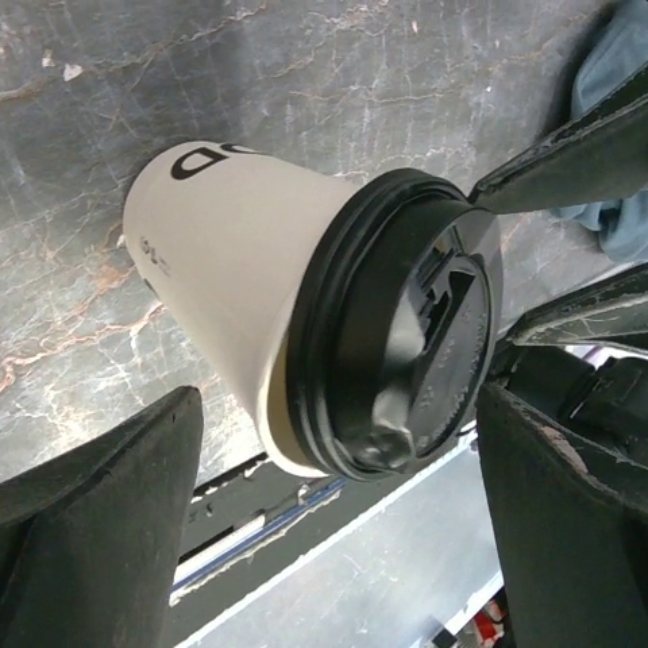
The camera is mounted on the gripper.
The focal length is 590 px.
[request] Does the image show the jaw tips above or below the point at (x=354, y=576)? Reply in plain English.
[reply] In the image, the jaw tips are above the point at (x=354, y=576).
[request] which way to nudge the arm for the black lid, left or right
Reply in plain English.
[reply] My answer: right.
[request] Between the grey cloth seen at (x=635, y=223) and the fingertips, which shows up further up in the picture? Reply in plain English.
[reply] The grey cloth seen at (x=635, y=223) is further up in the picture.
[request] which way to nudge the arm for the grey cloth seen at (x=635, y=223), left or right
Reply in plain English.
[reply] My answer: right.
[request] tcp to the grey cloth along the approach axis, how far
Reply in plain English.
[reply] Around 27.3 centimeters forward.
